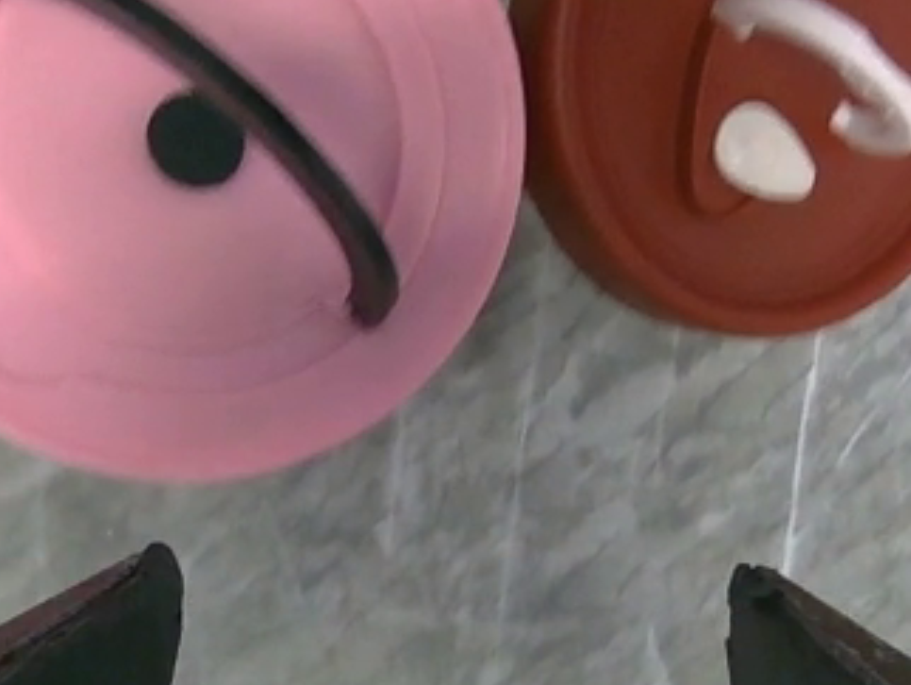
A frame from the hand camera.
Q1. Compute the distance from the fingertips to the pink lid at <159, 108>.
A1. 9.8 cm.

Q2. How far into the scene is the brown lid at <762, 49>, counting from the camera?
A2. 22.5 cm.

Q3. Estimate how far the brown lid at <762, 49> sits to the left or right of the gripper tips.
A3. 5.9 cm right.

